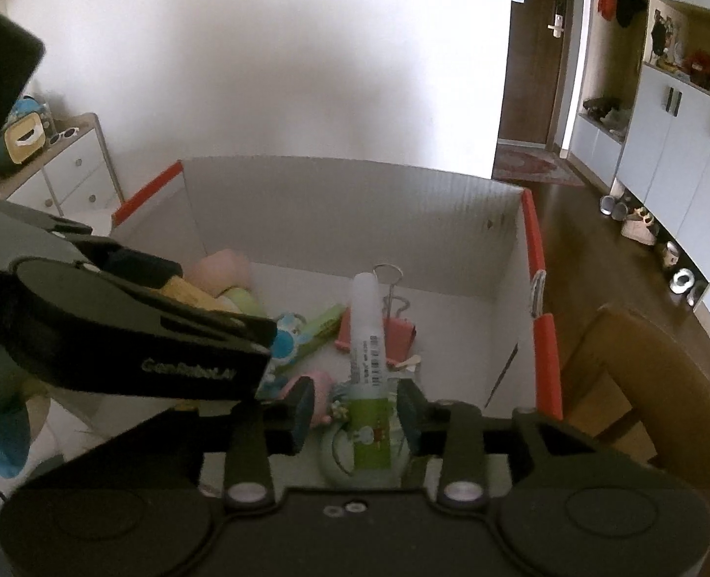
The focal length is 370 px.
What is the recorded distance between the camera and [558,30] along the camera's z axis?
1736 mm

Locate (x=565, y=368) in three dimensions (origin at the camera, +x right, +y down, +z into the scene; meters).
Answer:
(0.211, 0.079, 0.317)

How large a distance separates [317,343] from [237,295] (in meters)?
0.063

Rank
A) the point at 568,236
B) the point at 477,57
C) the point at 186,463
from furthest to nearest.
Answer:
the point at 568,236, the point at 477,57, the point at 186,463

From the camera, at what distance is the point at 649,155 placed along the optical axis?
4.501 feet

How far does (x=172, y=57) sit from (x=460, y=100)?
823 millimetres

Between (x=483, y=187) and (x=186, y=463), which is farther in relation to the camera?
(x=483, y=187)

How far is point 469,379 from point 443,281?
0.082 meters

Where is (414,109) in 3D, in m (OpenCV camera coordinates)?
(0.164, -0.502, 0.927)

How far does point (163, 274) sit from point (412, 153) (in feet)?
3.164

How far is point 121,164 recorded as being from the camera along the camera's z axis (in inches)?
39.08

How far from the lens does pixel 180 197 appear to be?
27.4cm

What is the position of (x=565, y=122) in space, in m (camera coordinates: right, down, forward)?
(1.491, -1.196, 2.095)

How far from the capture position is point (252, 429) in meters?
0.086

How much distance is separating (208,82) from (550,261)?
4.837ft

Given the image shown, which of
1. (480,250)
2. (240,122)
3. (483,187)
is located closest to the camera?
(483,187)

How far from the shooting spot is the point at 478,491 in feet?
0.193

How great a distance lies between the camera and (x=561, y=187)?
6.423 ft

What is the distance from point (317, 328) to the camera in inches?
9.68

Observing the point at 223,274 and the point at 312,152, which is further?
the point at 312,152

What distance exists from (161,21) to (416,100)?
0.766m

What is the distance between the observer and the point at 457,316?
26.6cm

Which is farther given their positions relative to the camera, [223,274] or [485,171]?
[485,171]
